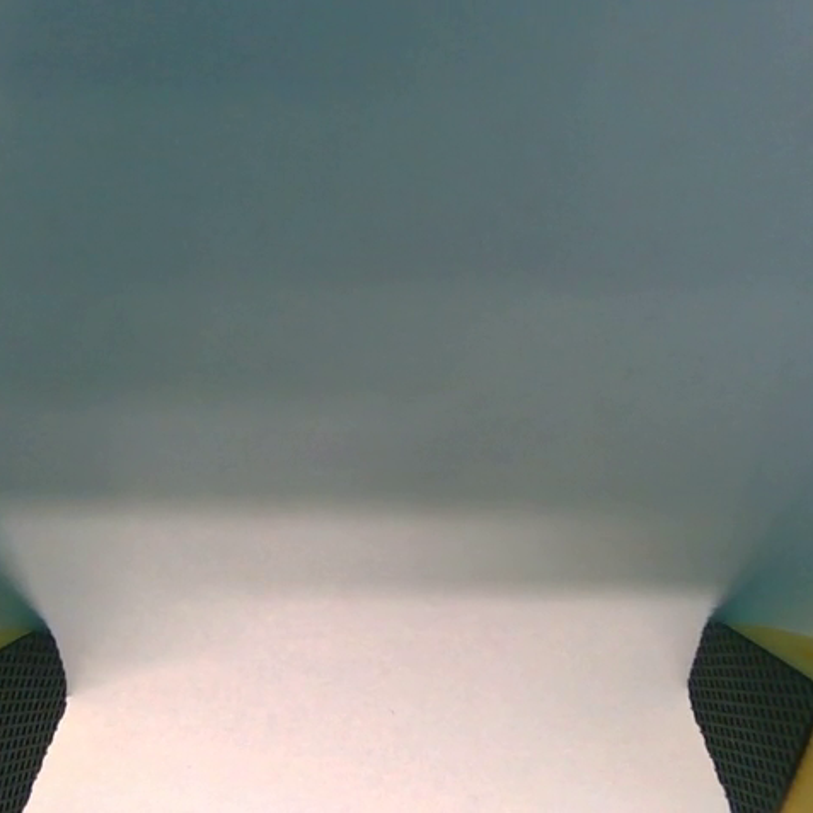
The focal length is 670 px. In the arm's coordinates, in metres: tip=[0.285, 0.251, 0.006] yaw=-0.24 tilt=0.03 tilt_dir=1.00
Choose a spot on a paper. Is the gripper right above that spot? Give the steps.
Paper: at (360, 660)
Spot straight below the gripper: (372, 658)
Offset right in the image: about -0.001 m
Offset up in the image: about 0.001 m
Image right, in the arm's axes = (cos(yaw), sin(yaw)) = (cos(-0.24), sin(-0.24)) = (0.971, -0.238)
Image up, in the arm's axes = (-sin(yaw), cos(yaw)) = (0.238, 0.971)
Move = offset right * image right + offset up * image up = -0.001 * (0.971, -0.238) + 0.001 * (0.238, 0.971) = (-0.001, 0.001) m
Goal = tip + move = (0.285, 0.251) + (-0.001, 0.001) = (0.284, 0.252) m
Distance to move = sqrt((-0.001)^2 + 0.001^2) = 0.001 m
Lined up (within 0.02 m)? 0.001 < 0.02, so yes
